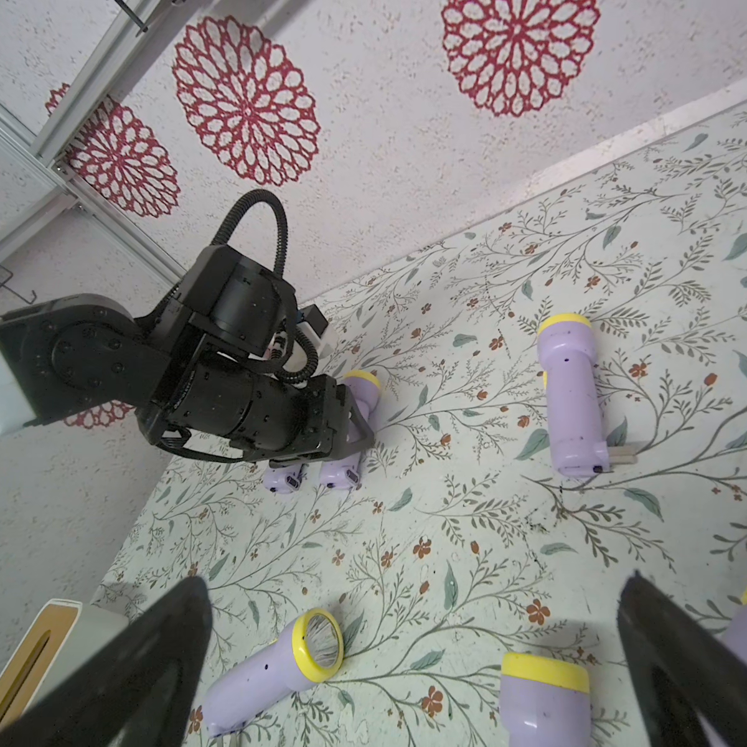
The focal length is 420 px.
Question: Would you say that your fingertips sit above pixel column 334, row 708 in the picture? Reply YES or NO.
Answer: YES

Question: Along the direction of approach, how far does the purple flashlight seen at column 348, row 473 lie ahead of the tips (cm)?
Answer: 26.8 cm

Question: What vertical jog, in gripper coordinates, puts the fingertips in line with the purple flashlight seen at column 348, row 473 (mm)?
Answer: 189 mm down

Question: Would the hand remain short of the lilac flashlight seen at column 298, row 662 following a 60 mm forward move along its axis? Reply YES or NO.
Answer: YES

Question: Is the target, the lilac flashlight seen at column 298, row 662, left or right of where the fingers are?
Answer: left

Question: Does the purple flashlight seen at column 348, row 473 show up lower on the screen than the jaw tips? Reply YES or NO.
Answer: NO

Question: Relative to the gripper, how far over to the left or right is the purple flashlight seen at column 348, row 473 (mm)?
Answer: 71 mm to the left

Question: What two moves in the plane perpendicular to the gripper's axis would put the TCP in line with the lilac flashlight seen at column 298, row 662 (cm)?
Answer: 8.6 cm to the left, 22.2 cm down

